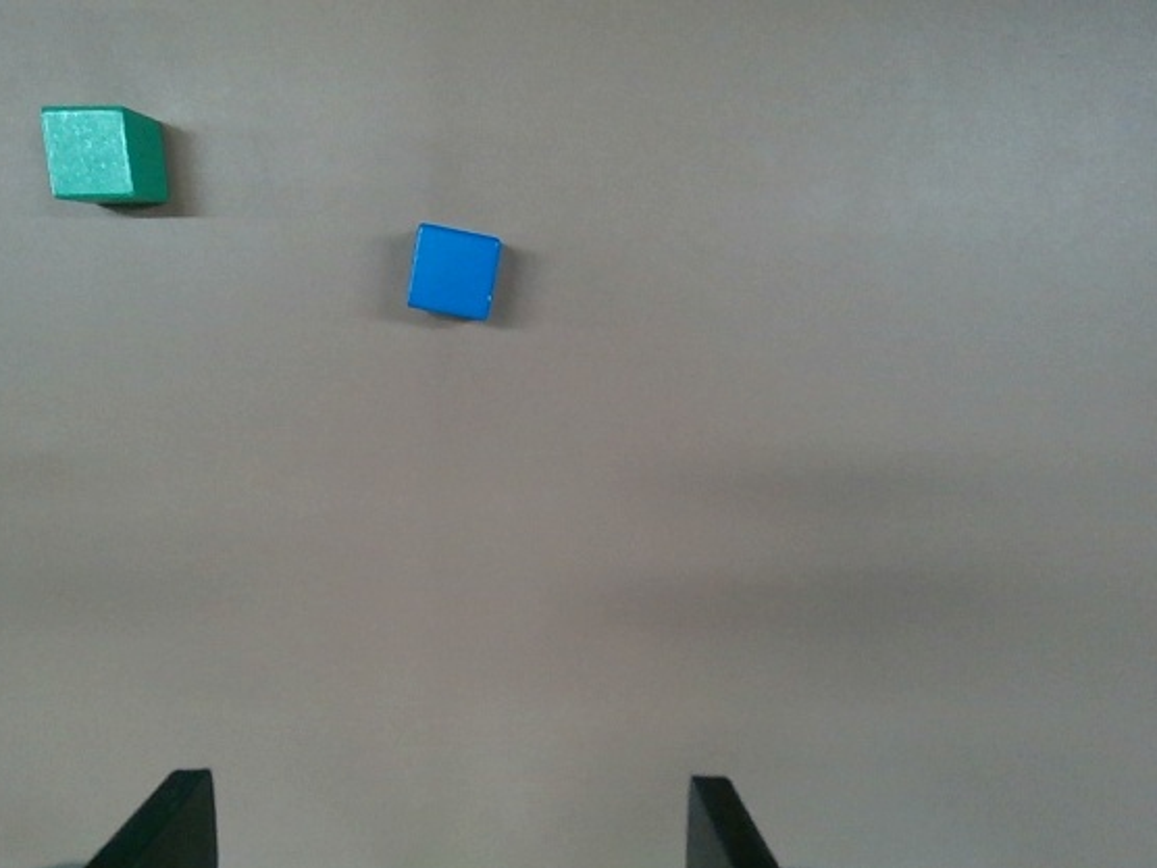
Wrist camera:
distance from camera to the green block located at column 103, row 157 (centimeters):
46.5
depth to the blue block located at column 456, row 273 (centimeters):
48.3
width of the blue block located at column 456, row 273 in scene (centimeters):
5.2
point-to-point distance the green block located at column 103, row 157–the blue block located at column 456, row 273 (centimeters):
21.6
